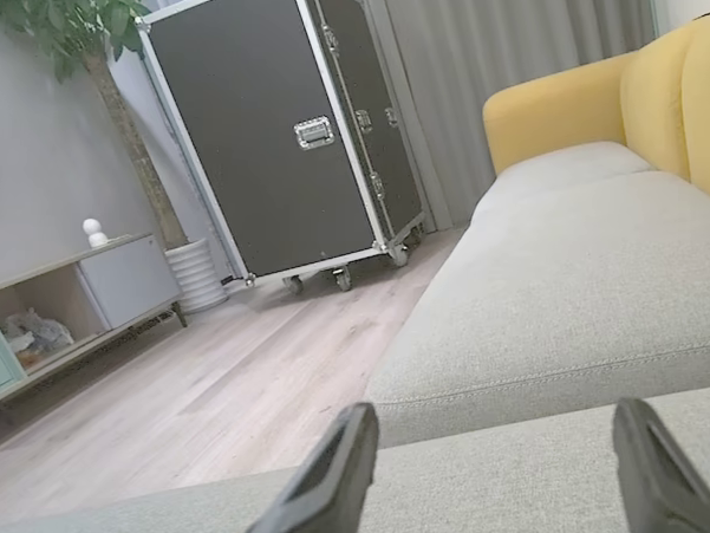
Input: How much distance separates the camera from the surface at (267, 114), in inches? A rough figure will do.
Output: 108 inches
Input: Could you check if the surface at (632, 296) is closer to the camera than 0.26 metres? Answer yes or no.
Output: no
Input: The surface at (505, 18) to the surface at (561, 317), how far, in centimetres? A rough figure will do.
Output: 321 centimetres
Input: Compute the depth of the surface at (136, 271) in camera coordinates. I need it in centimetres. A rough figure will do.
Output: 301 centimetres
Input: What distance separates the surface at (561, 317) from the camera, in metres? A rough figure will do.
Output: 0.61 metres
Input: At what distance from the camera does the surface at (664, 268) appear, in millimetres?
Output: 640 millimetres
